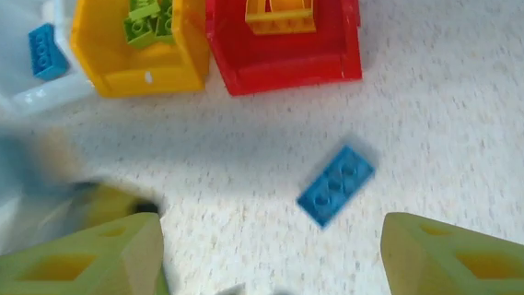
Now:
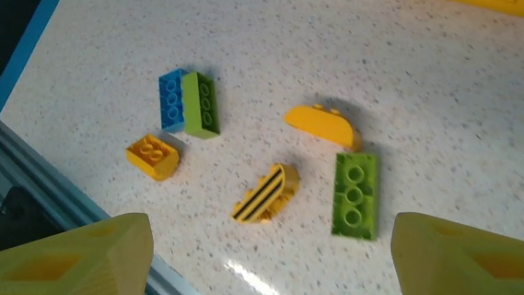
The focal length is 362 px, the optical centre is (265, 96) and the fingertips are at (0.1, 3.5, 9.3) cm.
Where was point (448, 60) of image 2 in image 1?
[175, 135]
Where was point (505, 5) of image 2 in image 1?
[186, 86]
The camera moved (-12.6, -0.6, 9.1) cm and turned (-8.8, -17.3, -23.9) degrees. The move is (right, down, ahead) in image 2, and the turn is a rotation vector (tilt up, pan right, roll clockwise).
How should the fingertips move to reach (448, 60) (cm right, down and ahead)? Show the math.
Same point in image 1: (175, 135)
Lens distortion: small
Corrected for the turn = (175, 135) rotated by (8.8, 17.3, 23.9) degrees = (287, 64)
Parallax in x = 287 - 448 = -161 px
Pixels from centre = 287 - 265 = 22 px
Depth = (focal length * move right - pixels from centre * move ahead) / parallax = (362 * (-12.6) - 22 * 9.1) / (-161) = (-4561.2 - 200.2) / (-161) = -4761.4 / (-161) = 29.6 cm
Right of the camera = (x - centre x) * depth / focal length = (448 - 265) * 29.6 / 362 = 15.0 cm
Down from the camera = (y - centre y) * depth / focal length = (60 - 96) * 29.6 / 362 = -2.9 cm
Offset = (right, down, depth) - fingertips = (15.0, -2.9, 29.6) - (0.1, 3.5, 9.3) = (14.9, -6.4, 20.3) cm
Between the fingers? no
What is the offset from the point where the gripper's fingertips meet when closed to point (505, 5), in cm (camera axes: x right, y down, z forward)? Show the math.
Same point in image 1: (186, 86)
Lens distortion: small
Corrected for the turn = (186, 86) rotated by (8.8, 17.3, 23.9) degrees = (316, 23)
Parallax in x = 316 - 505 = -189 px
Pixels from centre = 316 - 265 = 51 px
Depth = (focal length * move right - pixels from centre * move ahead) / parallax = (362 * (-12.6) - 51 * 9.1) / (-189) = (-4561.2 - 464.1) / (-189) = -5025.3 / (-189) = 26.6 cm
Right of the camera: about 17.9 cm
Down from the camera: about -6.8 cm
Offset = (right, down, depth) - fingertips = (17.9, -6.8, 26.6) - (0.1, 3.5, 9.3) = (17.8, -10.3, 17.3) cm
Between the fingers? no
